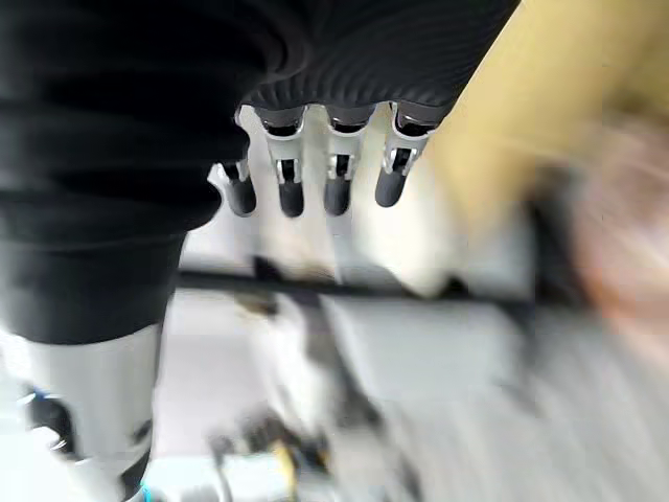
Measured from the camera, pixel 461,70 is 7.8 centimetres away.
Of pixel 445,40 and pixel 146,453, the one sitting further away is pixel 146,453.
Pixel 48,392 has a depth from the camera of 6.9 centimetres.
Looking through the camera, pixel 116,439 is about 7.9 centimetres away.
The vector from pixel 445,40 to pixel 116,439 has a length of 11.5 centimetres.
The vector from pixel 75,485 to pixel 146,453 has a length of 1.6 centimetres.
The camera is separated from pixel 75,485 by 7.8 centimetres.
